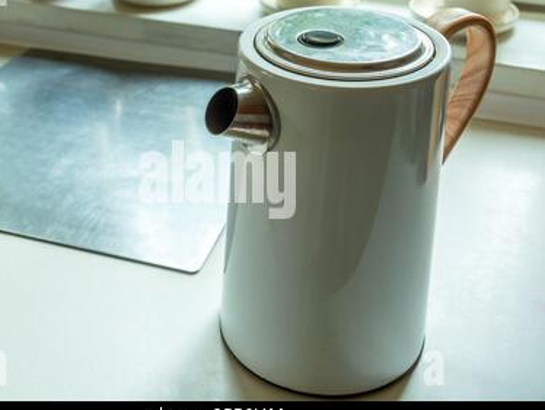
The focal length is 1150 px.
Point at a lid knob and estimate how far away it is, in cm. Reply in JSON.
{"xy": [321, 40], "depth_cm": 72.7}
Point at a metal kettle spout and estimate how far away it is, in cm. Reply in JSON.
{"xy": [244, 114], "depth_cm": 70.1}
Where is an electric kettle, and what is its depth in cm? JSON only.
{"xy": [346, 188], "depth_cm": 70.8}
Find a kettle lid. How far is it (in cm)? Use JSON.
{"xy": [344, 44], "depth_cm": 72.5}
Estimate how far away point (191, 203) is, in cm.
100.2
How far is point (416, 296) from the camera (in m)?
0.777
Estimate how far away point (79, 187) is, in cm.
102.1
